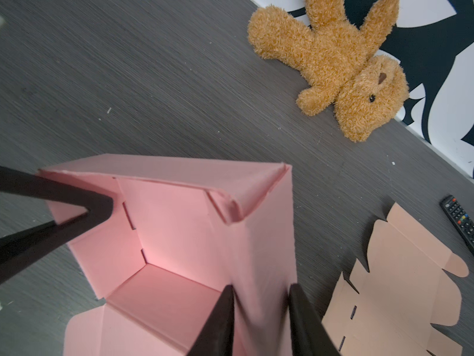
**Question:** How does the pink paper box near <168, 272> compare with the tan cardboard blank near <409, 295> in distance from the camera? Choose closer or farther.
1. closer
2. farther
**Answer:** 1

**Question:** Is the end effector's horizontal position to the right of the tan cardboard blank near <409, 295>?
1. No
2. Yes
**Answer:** 1

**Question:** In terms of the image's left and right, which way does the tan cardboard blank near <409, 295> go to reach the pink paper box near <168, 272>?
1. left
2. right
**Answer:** 1

